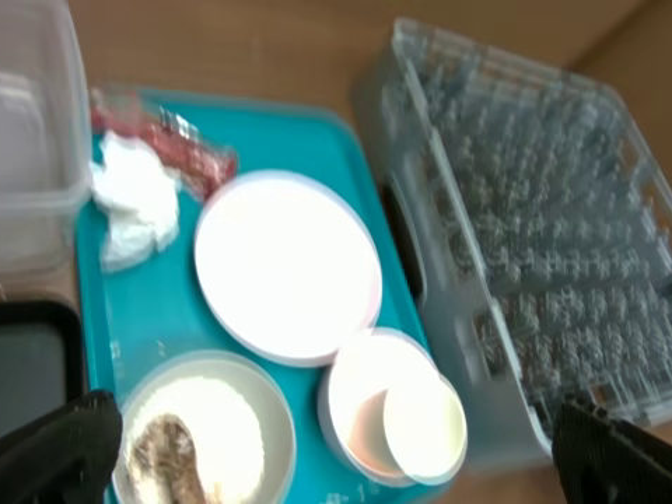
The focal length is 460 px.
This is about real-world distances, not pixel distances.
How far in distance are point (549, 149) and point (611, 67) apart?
387 millimetres

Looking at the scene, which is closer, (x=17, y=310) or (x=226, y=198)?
(x=17, y=310)

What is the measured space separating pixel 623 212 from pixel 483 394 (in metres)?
0.505

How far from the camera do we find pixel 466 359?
16.90 inches

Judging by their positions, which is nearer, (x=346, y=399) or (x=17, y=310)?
(x=17, y=310)

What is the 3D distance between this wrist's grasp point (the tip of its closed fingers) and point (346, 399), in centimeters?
29.3

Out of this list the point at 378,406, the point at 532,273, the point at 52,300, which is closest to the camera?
the point at 52,300

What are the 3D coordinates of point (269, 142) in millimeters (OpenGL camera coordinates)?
(-72, 119, -494)

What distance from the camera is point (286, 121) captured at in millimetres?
516

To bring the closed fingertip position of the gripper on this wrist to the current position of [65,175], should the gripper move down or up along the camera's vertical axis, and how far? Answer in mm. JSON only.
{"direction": "up", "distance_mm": 95}

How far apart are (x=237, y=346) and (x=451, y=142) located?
0.414 m

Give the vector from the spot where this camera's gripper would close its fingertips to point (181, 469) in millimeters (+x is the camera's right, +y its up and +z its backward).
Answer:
(-103, -112, -208)

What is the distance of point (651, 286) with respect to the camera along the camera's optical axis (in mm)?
693

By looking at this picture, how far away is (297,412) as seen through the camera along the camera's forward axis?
0.383 meters

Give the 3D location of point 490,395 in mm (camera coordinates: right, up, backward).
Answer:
(139, -129, -406)

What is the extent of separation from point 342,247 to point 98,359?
0.246m

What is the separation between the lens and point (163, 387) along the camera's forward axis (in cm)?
32.8

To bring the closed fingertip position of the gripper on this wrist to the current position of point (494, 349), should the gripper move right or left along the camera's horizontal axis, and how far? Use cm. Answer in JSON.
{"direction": "right", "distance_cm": 14.3}

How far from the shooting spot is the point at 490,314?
0.412 meters

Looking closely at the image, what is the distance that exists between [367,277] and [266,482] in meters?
0.215

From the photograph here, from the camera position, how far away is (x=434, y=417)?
14.34 inches

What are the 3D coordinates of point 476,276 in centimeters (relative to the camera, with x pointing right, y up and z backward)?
(13.2, -2.3, -42.7)

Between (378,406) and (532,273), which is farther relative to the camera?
(532,273)

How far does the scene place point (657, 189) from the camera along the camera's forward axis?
2.355ft

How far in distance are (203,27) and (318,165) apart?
21.1 cm

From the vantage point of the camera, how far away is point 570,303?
572 mm

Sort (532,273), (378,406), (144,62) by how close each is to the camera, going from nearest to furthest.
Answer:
(378,406)
(144,62)
(532,273)
